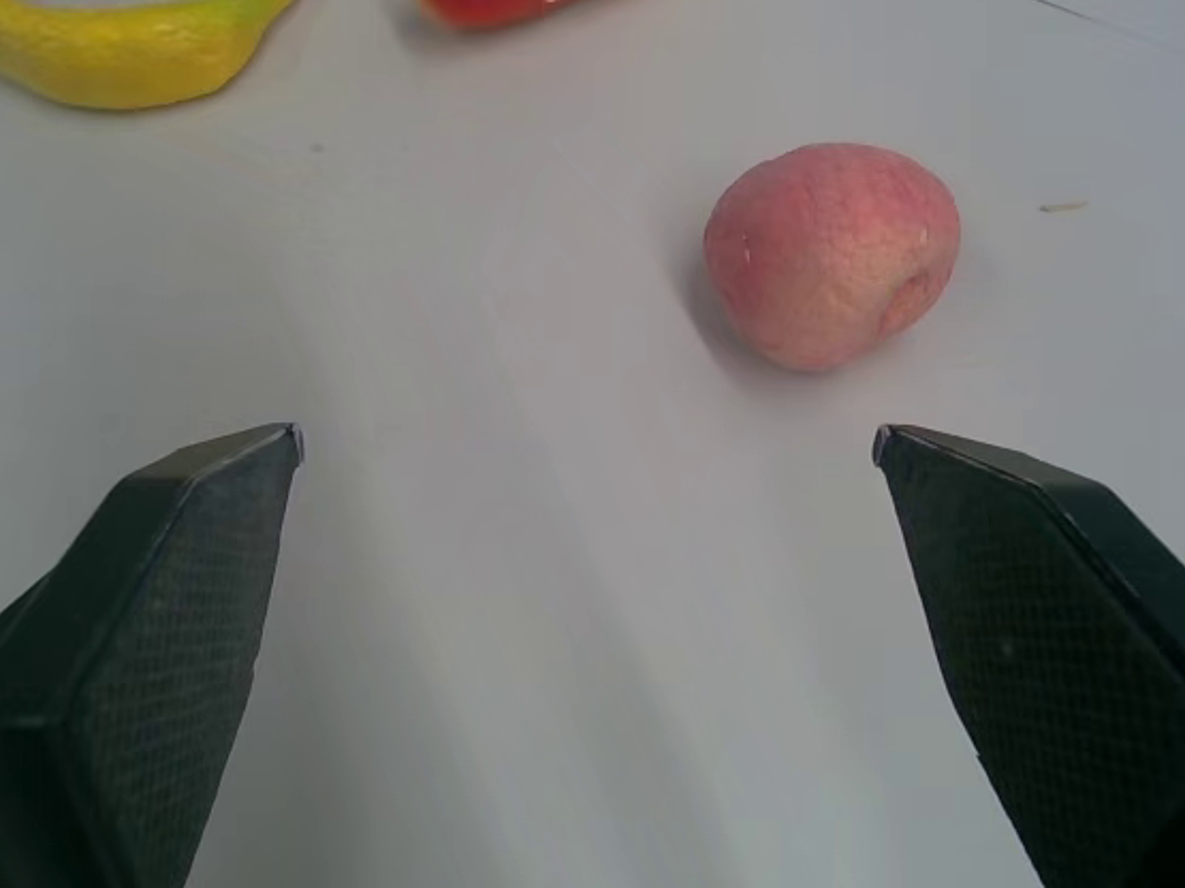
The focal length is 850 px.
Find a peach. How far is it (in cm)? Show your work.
Location: (835, 250)
Opposite edges: (724, 308), (944, 185)
Size in pixels = √((944 − 724)² + (308 − 185)²) = 252 px
Real size ≈ 5.8 cm
Distance = focal length × real size / size in pixels = 850 × 5.8 / 252 = 19.6 cm
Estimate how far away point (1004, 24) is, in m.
0.300
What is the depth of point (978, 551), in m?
0.080
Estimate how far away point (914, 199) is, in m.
0.193
